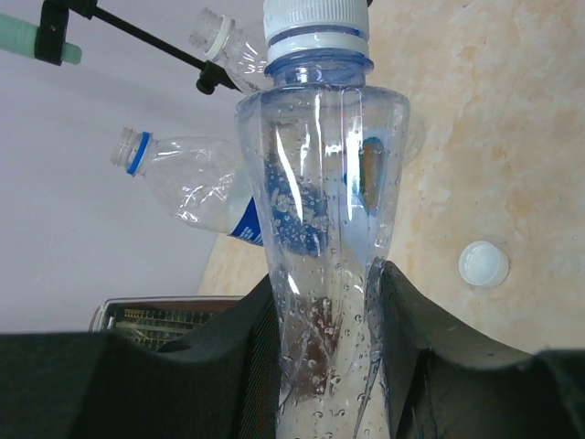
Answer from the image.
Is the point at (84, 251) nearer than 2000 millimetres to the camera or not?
yes

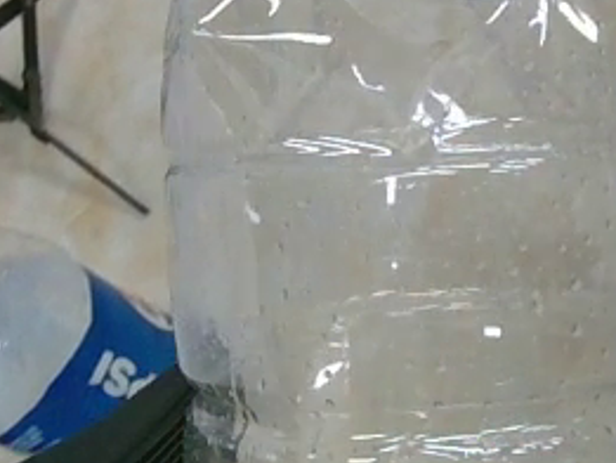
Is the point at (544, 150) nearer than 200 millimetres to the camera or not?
yes

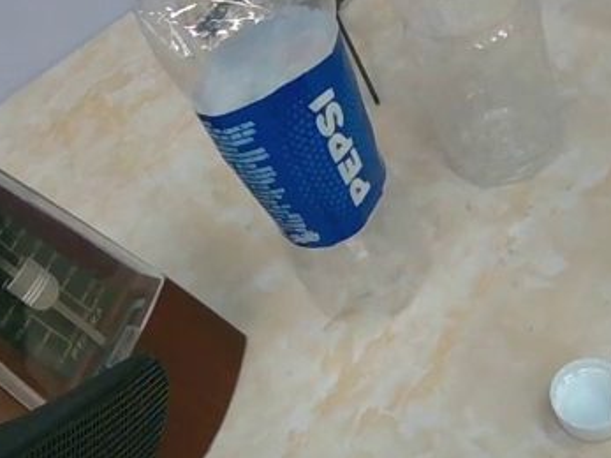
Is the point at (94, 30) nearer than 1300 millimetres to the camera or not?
yes

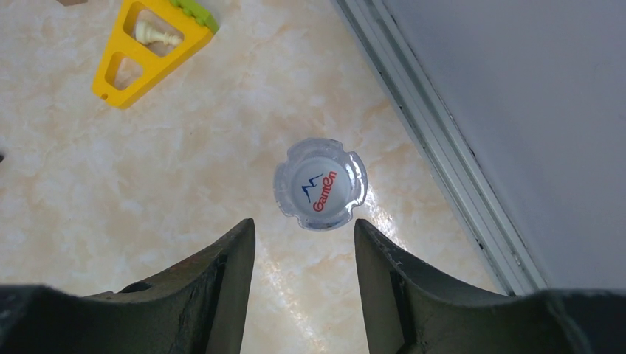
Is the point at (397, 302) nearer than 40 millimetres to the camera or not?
no

